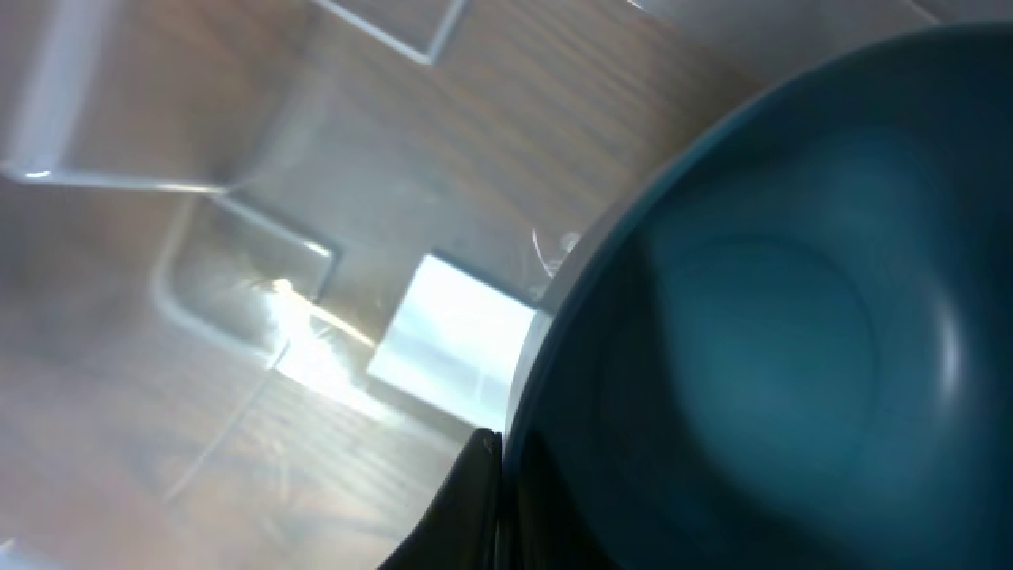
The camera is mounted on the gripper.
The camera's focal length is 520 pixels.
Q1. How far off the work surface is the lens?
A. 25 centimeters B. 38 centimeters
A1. A.

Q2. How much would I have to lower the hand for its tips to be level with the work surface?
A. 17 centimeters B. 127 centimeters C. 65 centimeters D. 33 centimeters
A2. A.

